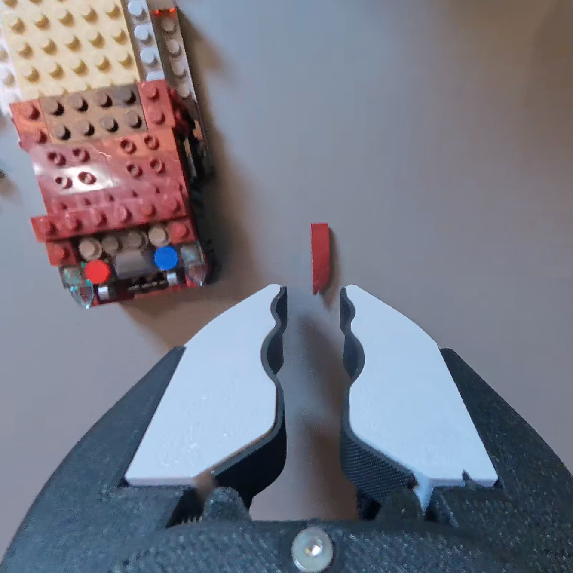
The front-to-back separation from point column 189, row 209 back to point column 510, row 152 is 1.1 inches.
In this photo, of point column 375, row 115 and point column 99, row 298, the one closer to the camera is point column 99, row 298.
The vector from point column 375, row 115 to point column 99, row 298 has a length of 5.3 inches.
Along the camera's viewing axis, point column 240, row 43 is 6.1 inches out.
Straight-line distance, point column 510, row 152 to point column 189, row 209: 5.7 inches.
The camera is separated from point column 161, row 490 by 2.4 inches.
